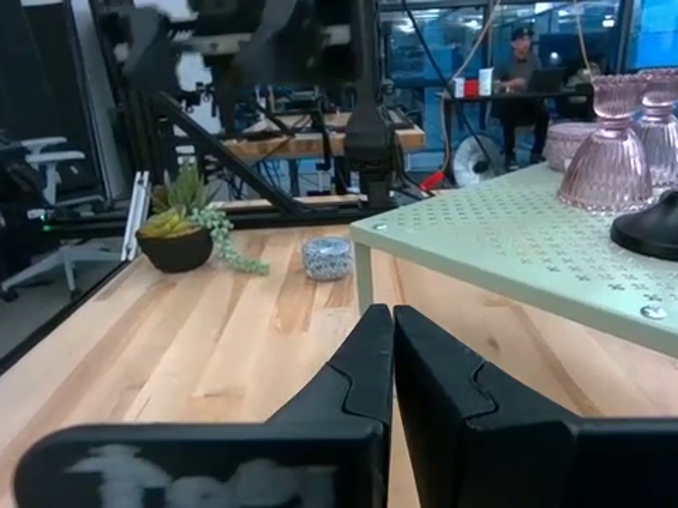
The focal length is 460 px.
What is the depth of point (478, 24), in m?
3.445
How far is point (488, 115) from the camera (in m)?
3.458
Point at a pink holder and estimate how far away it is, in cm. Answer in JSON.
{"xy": [605, 185], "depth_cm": 31.7}
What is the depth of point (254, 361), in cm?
41.6
